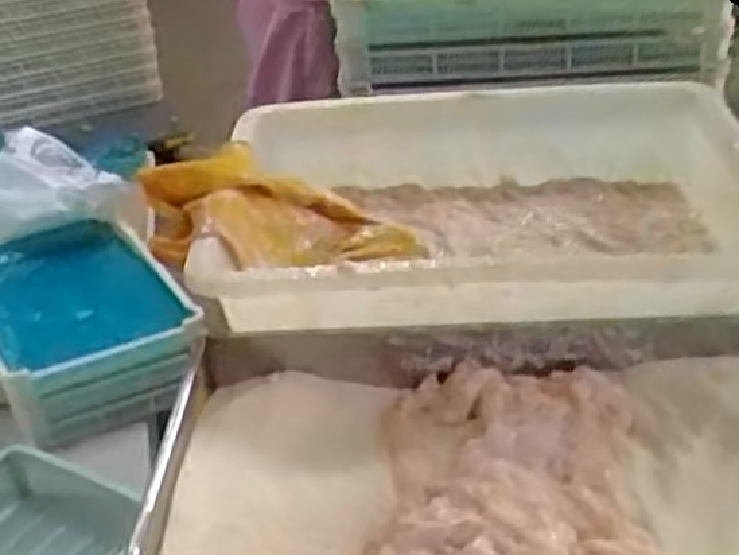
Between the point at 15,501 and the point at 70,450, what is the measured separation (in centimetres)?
16.6

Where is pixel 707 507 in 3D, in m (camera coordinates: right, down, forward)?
(0.232, 0.158, 0.706)

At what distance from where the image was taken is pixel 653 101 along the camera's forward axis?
3.477 ft

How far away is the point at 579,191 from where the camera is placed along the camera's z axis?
1062 mm

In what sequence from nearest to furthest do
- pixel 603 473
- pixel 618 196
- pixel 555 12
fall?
pixel 603 473 < pixel 618 196 < pixel 555 12

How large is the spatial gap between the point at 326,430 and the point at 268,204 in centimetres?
22.9

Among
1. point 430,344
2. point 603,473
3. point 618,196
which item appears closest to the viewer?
point 603,473

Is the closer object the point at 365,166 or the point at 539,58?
the point at 365,166

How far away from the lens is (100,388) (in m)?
1.95

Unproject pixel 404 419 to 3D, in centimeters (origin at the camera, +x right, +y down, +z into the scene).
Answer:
(2.8, 11.2, 81.6)

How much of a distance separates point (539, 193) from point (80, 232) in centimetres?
145.9

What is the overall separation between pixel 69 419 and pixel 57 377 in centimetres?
8.1

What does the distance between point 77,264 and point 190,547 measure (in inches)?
64.99

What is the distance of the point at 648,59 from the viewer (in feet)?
4.80

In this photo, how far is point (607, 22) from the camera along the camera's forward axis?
1376 millimetres

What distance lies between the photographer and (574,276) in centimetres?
76.5

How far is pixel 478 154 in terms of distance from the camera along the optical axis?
3.585 ft

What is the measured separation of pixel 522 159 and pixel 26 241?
1.48 m

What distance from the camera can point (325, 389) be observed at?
830 mm

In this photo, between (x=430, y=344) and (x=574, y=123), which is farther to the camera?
(x=574, y=123)

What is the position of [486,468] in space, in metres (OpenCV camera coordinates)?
(0.082, 0.133, 0.720)

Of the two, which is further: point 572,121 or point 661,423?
point 572,121

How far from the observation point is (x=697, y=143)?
1123mm
